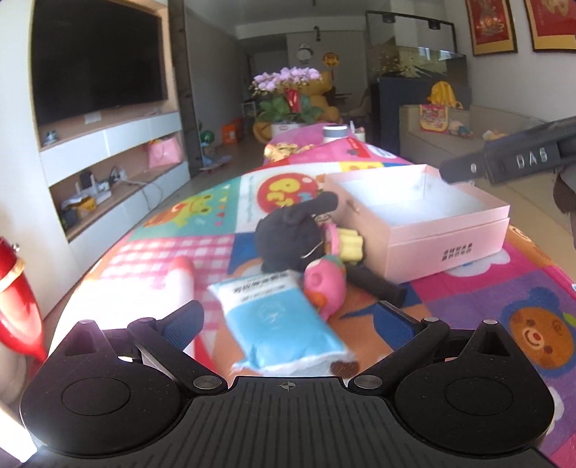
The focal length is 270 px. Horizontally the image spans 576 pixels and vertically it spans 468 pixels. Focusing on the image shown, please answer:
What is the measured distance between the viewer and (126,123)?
1631 millimetres

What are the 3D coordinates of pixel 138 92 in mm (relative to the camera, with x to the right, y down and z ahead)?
(-1260, -1199, 1832)

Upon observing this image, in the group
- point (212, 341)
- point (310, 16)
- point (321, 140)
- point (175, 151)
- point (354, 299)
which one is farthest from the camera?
point (310, 16)

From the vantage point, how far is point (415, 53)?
202.9 cm

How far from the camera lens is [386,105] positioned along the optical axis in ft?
6.994

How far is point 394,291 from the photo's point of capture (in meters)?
0.229

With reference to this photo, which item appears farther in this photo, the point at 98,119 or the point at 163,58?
the point at 163,58

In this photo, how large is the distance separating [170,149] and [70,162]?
48.34 inches

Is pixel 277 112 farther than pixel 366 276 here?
Yes

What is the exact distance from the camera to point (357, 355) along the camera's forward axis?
0.195 m

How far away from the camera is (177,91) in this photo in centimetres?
245.0

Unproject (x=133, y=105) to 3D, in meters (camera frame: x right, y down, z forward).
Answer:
(-1.287, -1.075, 1.827)

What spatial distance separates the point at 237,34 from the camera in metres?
4.444

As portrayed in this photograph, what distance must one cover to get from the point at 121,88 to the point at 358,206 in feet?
7.177

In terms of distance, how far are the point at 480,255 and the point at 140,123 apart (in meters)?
2.254

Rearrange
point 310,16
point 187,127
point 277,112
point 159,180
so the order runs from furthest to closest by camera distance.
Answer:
point 310,16 > point 187,127 > point 159,180 > point 277,112

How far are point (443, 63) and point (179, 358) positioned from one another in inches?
121.16

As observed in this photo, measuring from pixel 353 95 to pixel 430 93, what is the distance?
236.4 centimetres

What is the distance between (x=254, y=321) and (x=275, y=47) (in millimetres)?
6429

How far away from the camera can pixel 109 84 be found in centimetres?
145.8

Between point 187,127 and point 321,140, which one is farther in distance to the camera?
point 187,127

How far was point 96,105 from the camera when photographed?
1.386 metres

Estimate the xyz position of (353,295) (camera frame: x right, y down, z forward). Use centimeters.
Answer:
(6.5, 6.0, 26.0)
